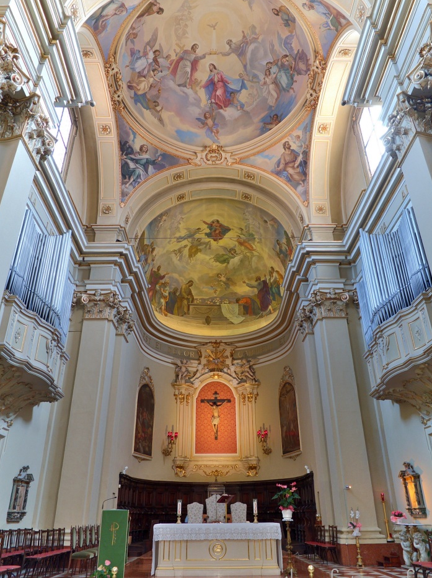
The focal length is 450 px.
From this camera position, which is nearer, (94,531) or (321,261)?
(94,531)

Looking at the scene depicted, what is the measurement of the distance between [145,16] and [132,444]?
1422cm

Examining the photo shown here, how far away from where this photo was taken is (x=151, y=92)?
15.7 meters

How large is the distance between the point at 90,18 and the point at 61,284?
7.74 m

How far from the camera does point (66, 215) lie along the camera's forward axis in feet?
41.7

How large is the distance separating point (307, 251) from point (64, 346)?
8228 millimetres

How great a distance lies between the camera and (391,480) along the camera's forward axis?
1174cm

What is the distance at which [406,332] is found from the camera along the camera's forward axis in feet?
29.8

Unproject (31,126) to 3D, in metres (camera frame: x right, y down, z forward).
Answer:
(-3.14, -2.78, 7.71)

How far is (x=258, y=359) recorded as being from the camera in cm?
2053

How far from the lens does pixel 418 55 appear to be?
7.23 metres

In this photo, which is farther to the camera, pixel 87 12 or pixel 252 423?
pixel 252 423

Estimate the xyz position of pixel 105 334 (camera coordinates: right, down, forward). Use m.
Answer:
(-3.39, 1.40, 13.83)

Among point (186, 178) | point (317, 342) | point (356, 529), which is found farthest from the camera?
point (186, 178)

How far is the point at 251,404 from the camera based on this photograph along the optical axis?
19.8 metres

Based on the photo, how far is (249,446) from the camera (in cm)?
1894

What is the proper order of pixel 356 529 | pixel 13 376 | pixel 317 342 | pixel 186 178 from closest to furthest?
pixel 13 376
pixel 356 529
pixel 317 342
pixel 186 178

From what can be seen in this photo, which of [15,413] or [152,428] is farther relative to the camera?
[152,428]

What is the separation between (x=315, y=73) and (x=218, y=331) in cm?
1216

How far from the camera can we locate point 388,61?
8042 mm

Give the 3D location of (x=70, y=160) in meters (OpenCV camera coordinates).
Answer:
(-4.59, -4.05, 14.28)

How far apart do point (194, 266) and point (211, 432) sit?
7.49 metres

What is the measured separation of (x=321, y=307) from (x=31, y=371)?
874 cm
